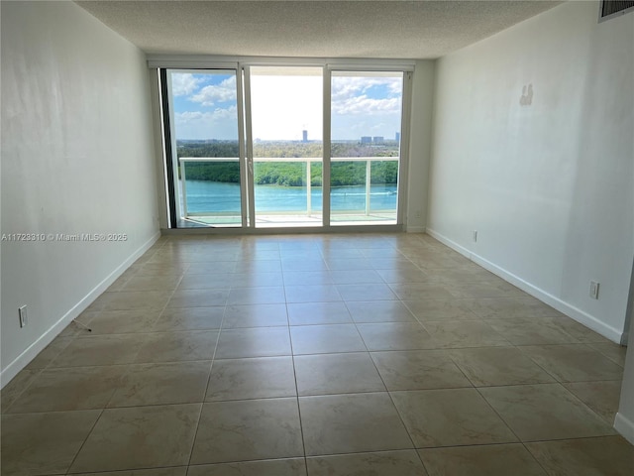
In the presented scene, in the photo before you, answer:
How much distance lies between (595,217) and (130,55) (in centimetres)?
469

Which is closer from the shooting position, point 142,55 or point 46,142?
point 46,142

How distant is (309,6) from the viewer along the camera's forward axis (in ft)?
11.2

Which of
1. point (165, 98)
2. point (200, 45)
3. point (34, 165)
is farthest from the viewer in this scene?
point (165, 98)

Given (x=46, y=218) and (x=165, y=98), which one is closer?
(x=46, y=218)

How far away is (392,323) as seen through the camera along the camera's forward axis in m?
3.08

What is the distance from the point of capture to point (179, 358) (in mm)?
2592

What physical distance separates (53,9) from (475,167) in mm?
3963

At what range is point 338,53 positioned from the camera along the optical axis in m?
5.29

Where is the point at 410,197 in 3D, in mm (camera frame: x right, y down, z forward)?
(1327, -569, 6188)

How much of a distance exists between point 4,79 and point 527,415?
3174 millimetres

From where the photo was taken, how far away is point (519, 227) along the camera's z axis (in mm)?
3879

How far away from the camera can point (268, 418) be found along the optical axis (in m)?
2.02

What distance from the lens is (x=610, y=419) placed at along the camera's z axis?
79.1 inches

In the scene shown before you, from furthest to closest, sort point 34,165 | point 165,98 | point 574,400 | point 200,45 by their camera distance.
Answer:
point 165,98 > point 200,45 > point 34,165 > point 574,400

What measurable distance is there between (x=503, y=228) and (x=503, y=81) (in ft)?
4.51

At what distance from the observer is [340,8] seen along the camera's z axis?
345cm

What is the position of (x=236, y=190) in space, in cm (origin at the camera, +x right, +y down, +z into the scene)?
(-112, -66, 608)

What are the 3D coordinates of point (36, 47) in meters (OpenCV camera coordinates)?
(-1.76, -1.19, 2.73)

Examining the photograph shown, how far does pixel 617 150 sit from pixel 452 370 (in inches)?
68.5

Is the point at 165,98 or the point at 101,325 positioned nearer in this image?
the point at 101,325

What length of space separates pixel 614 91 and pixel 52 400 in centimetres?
369

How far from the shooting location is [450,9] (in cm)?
343
